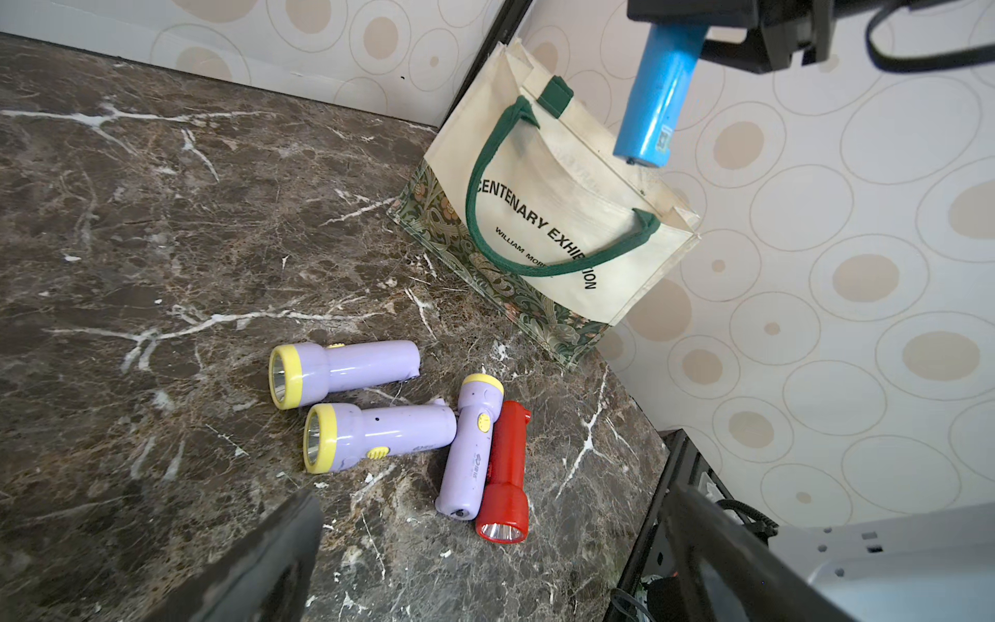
**Right or left — which way should the gripper go to back away from the lilac flashlight located at (482, 394)?
Options: left | right**
right

**For reaching the red flashlight located at (502, 519), does the lilac flashlight located at (482, 394) go up or down in the picture?
Options: down | up**
down

